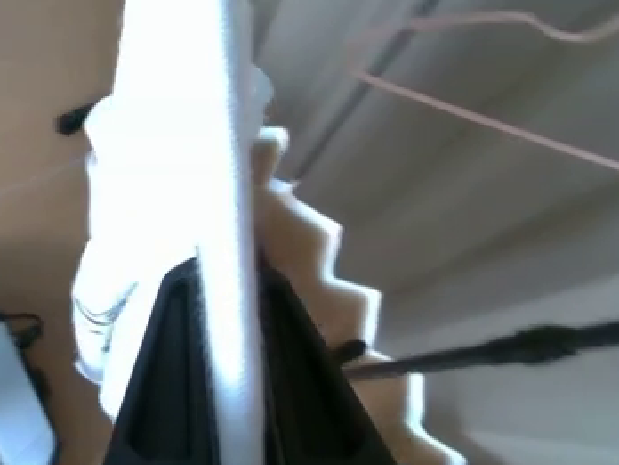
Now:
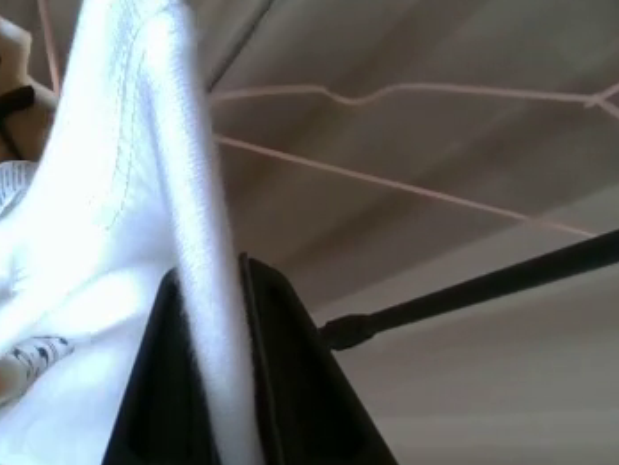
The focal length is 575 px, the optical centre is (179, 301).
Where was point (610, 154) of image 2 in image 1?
out of view
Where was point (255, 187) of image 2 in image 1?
[444, 164]
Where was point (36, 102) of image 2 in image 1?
hidden
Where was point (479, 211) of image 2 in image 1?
out of view
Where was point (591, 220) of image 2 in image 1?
out of view
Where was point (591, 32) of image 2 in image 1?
out of view
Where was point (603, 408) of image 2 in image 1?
out of view
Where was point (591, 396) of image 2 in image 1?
out of view
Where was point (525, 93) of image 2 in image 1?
out of view
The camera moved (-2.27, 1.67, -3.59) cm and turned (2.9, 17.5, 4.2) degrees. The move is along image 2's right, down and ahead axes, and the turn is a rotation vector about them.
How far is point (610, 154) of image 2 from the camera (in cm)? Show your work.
In image 1: out of view, so can't triangulate
Depth: about 52.8 cm
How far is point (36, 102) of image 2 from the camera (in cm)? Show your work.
In image 1: hidden, so can't triangulate
Depth: about 133.0 cm
